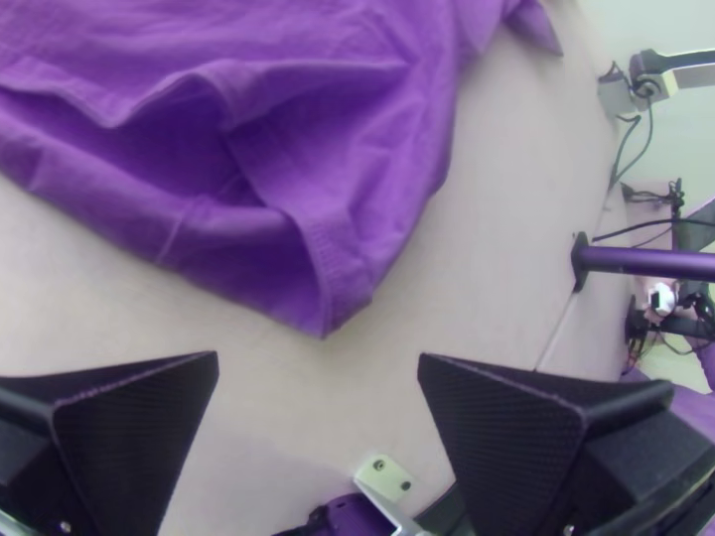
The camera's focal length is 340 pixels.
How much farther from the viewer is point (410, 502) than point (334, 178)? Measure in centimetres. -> around 7.8 cm
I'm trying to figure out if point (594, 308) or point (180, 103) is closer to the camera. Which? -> point (180, 103)
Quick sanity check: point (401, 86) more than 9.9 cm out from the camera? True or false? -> true
